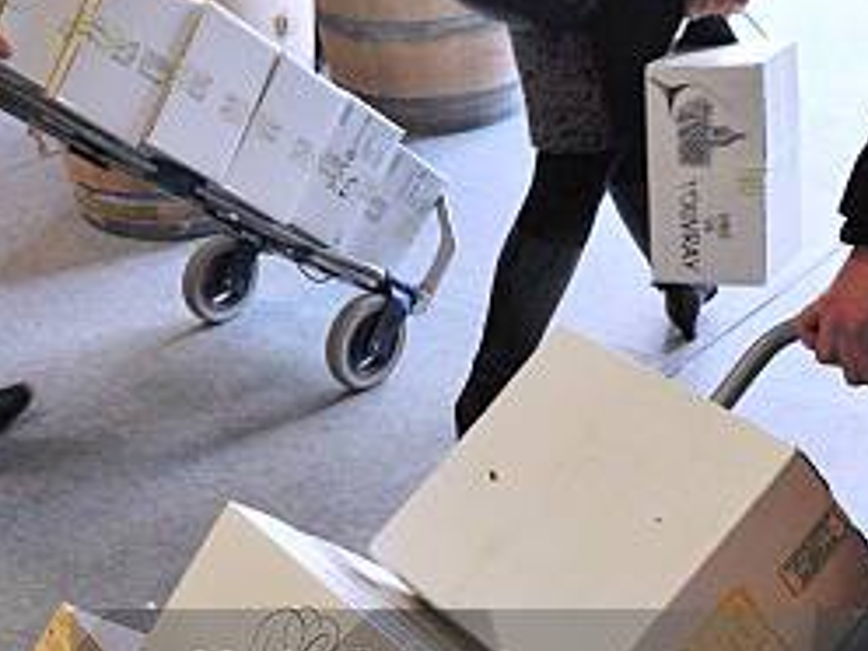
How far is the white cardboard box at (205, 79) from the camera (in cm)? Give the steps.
Endpoints: (239, 17), (178, 163)
True size ≈ 26.7 cm
Apparent size = √((239 - 178)² + (163 - 17)²) = 158 px
Focal length ≈ 1730 px
Distance from the camera = focal length × true size / apparent size = 1730 × 26.7 / 158 = 292.3 cm
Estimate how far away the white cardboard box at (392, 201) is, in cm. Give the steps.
Endpoints: (427, 163), (361, 262)
True size ≈ 22.4 cm
Apparent size = √((427 - 361)² + (262 - 163)²) = 119 px
Distance from the camera = focal length × true size / apparent size = 1730 × 22.4 / 119 = 325.6 cm
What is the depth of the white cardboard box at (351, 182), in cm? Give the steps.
Endpoints: (383, 117), (313, 239)
True size ≈ 25.8 cm
Apparent size = √((383 - 313)² + (239 - 117)²) = 141 px
Distance from the camera = focal length × true size / apparent size = 1730 × 25.8 / 141 = 316.6 cm
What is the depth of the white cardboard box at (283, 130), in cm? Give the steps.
Endpoints: (318, 74), (256, 212)
True size ≈ 26.6 cm
Apparent size = √((318 - 256)² + (212 - 74)²) = 151 px
Distance from the camera = focal length × true size / apparent size = 1730 × 26.6 / 151 = 304.8 cm
